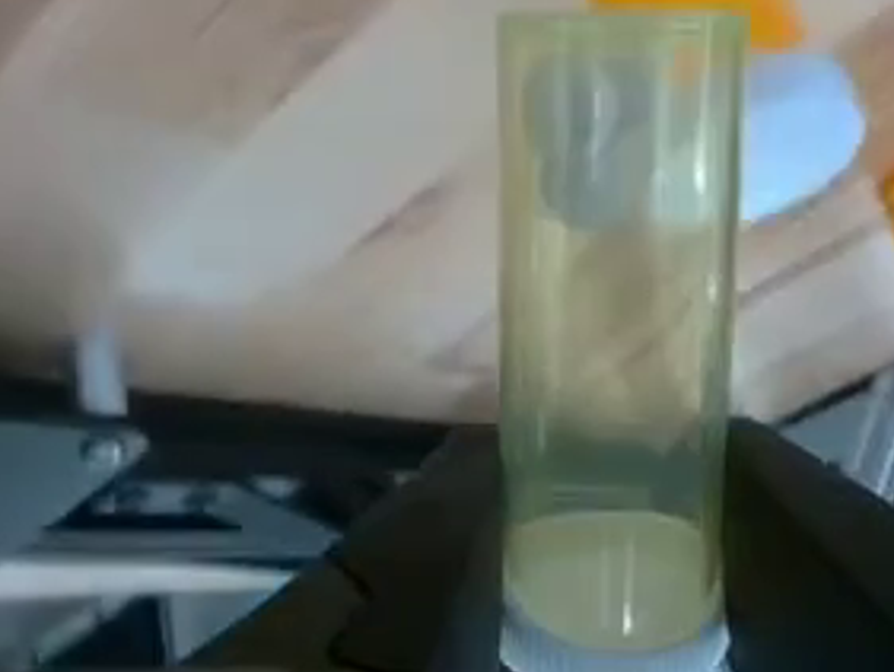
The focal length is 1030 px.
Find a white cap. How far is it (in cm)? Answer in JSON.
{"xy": [612, 619], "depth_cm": 9.7}
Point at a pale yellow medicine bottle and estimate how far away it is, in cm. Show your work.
Pixel: (615, 316)
Edge pixels: (501, 356), (730, 356)
Size in pixels = 730 - 501 = 229 px
True size ≈ 2.1 cm
Depth = focal length × true size / size in pixels = 1030 × 2.1 / 229 = 9.4 cm
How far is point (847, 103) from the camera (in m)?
0.112
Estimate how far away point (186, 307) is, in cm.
22.7
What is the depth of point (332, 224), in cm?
21.5
